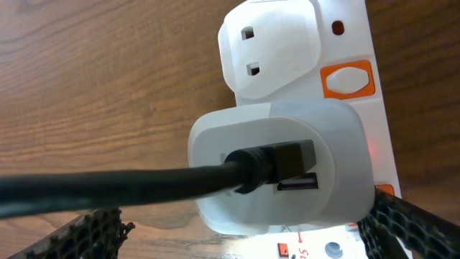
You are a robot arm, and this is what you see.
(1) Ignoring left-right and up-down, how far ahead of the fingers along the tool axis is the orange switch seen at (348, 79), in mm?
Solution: about 29 mm
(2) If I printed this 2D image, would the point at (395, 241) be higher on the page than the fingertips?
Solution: no
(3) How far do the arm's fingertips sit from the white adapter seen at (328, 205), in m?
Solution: about 0.040 m
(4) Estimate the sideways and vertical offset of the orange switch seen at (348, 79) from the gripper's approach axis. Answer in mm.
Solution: 52 mm to the right; 49 mm up
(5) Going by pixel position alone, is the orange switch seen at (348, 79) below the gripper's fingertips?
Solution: no
